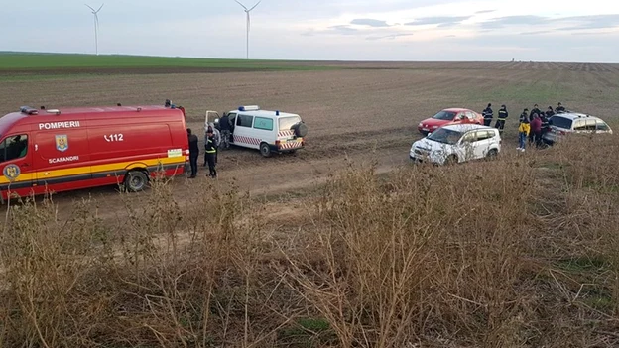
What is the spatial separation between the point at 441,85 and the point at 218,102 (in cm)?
3056

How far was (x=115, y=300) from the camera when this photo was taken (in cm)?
592

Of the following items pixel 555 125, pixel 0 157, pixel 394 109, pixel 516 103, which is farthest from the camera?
pixel 516 103

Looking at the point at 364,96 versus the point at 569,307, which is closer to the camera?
the point at 569,307

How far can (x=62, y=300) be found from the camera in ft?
16.4

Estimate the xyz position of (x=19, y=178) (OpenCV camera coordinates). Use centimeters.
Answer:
(-698, 12, 1167)

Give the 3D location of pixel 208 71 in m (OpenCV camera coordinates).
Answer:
(-14.62, -14.82, 71.10)

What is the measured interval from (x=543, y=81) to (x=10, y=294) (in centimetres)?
6833

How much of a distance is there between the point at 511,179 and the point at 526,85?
2157 inches

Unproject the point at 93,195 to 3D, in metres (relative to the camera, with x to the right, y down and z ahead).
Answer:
(-5.87, 0.59, 13.25)

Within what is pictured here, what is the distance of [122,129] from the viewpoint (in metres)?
13.2

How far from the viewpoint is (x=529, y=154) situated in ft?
41.6

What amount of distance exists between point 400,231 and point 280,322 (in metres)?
2.03

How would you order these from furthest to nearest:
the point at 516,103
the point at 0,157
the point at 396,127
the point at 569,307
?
the point at 516,103 > the point at 396,127 > the point at 0,157 > the point at 569,307

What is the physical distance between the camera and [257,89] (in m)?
46.1

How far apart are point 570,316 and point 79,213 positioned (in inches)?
236

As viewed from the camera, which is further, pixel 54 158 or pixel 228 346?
pixel 54 158

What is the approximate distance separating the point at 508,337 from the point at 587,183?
31.3 feet

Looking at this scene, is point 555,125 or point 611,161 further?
point 555,125

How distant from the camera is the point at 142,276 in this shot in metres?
6.32

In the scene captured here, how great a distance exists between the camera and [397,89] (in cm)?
5049

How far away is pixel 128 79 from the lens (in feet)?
166

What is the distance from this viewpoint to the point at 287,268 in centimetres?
708
